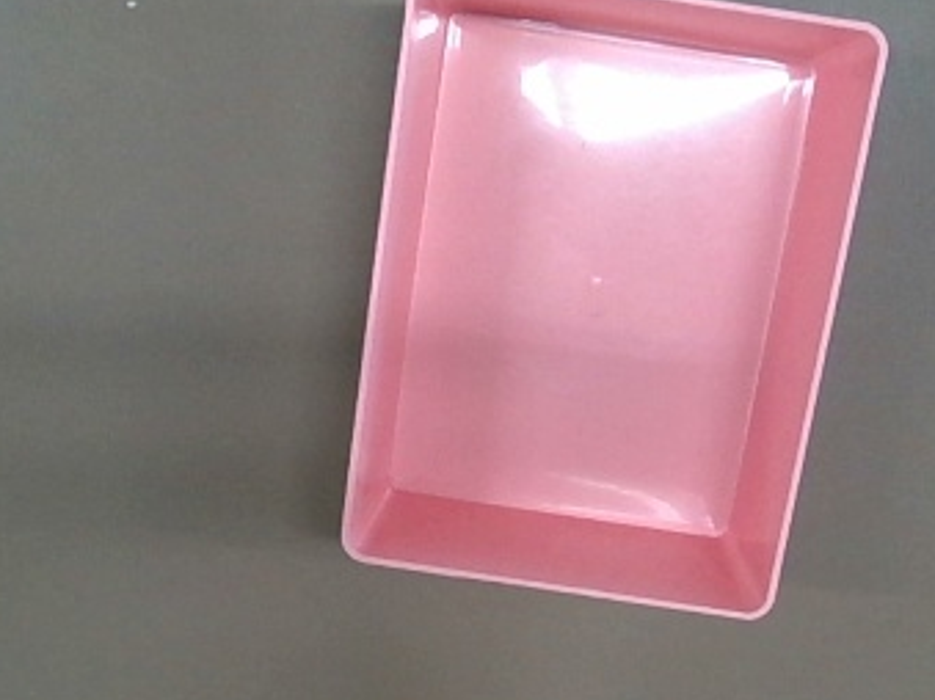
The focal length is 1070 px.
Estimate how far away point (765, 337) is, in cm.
65.7
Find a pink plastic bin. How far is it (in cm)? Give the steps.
Pixel: (621, 166)
Edges: (380, 257), (827, 324)
Size in the image = √((827 - 380)² + (324 - 257)²) = 452 px
Real size ≈ 24.6 cm
Distance from the camera = focal length × real size / size in the image = 1070 × 24.6 / 452 = 58.2 cm
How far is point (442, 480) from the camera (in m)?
0.68
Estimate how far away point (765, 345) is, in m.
0.66
